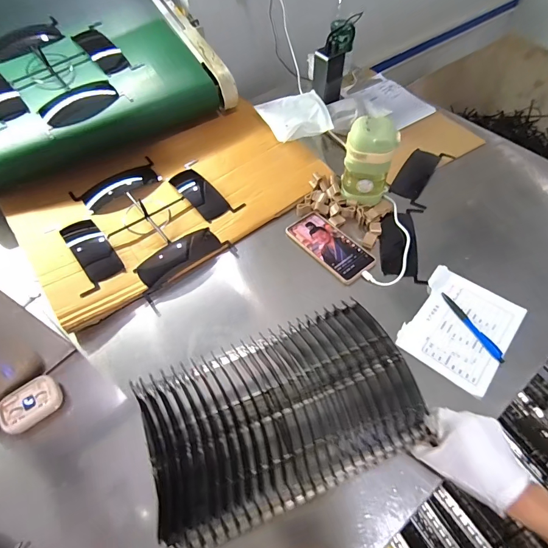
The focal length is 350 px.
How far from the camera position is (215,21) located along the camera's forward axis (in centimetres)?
94.1

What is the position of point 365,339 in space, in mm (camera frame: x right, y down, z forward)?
(132, 95, 507)

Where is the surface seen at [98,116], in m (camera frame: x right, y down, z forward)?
(-0.353, -0.317, 0.708)

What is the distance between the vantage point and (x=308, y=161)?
745mm

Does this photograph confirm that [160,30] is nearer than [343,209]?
No

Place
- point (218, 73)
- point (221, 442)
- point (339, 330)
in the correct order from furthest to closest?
point (218, 73), point (339, 330), point (221, 442)

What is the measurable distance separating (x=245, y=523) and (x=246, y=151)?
668 mm

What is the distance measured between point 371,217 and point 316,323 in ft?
0.820

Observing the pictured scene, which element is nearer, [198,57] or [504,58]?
[198,57]

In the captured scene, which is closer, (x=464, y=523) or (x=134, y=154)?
(x=464, y=523)

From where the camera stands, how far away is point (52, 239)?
62.7 cm

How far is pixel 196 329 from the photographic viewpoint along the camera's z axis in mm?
560

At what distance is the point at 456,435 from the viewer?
0.389 meters

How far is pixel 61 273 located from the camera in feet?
1.915

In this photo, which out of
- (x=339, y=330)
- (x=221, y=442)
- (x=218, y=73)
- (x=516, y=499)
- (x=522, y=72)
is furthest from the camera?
(x=522, y=72)

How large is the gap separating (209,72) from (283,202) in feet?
1.144

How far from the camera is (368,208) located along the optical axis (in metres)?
0.668

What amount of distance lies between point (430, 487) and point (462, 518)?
0.108 metres

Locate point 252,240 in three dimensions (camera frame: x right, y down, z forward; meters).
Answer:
(-0.040, -0.064, 0.661)

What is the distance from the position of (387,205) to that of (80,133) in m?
0.621

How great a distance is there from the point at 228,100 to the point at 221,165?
0.167 metres

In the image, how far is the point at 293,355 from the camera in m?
0.515

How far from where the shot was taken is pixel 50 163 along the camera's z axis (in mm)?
676
